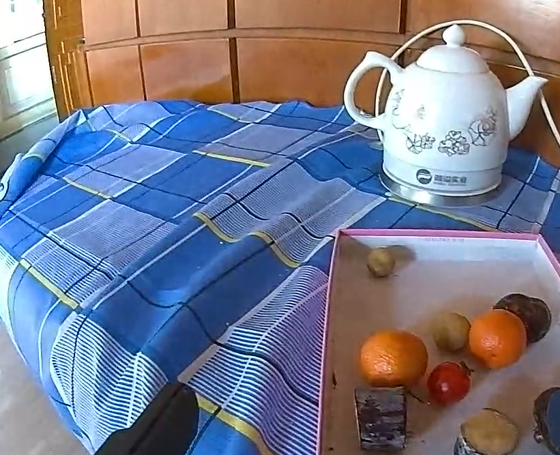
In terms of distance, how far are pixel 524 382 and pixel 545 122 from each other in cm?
43.6

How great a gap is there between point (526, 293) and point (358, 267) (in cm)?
14.7

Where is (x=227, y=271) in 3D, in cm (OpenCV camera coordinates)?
(-4.4, 3.6, 34.5)

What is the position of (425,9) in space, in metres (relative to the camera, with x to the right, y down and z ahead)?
(0.203, -0.337, 0.549)

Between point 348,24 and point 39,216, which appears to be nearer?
point 39,216

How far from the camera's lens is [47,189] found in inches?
24.02

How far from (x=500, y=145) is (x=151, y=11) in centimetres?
92.6

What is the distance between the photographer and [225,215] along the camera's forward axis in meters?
0.444

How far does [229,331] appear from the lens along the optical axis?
310 mm

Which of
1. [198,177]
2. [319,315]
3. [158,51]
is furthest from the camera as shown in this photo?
[158,51]

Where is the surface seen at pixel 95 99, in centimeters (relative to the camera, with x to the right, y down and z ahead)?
(-65.7, -44.4, 131.6)

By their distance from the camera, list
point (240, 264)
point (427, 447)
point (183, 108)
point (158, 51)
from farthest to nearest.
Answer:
point (158, 51)
point (183, 108)
point (240, 264)
point (427, 447)

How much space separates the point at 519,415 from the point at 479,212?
0.264 metres

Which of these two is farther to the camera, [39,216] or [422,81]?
[39,216]

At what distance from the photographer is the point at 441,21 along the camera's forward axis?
0.541 m

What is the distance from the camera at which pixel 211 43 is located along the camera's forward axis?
2.839ft

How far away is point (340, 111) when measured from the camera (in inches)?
28.61

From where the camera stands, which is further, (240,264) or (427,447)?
(240,264)

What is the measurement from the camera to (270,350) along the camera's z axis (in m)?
0.270

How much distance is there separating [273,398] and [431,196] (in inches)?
11.92

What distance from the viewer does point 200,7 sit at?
83.8 centimetres

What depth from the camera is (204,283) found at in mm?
330

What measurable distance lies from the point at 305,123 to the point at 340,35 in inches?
6.56
